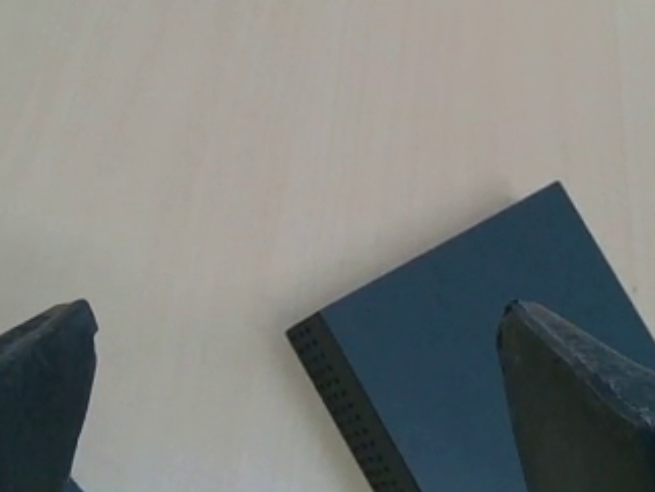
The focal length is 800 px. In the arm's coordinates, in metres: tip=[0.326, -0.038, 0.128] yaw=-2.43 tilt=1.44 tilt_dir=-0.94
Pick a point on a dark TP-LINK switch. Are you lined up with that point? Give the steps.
Dark TP-LINK switch: at (400, 364)
Going straight down, the gripper lands at: (104, 460)
Offset right in the picture ~ 0.092 m
Offset up in the picture ~ 0.039 m
Picture right, in the arm's axes = (cos(yaw), sin(yaw)) = (cos(-2.43), sin(-2.43)) = (-0.757, -0.653)
Picture up, in the arm's axes = (-sin(yaw), cos(yaw)) = (0.653, -0.757)
Move = offset right * picture right + offset up * picture up = 0.092 * (-0.757, -0.653) + 0.039 * (0.653, -0.757) = (-0.044, -0.090) m
New position = tip + move = (0.326, -0.038) + (-0.044, -0.090) = (0.282, -0.128) m
Distance to move = sqrt((-0.044)**2 + (-0.090)**2) = 0.100 m
Lined up (within 0.02 m)? 0.100 >= 0.02, so no
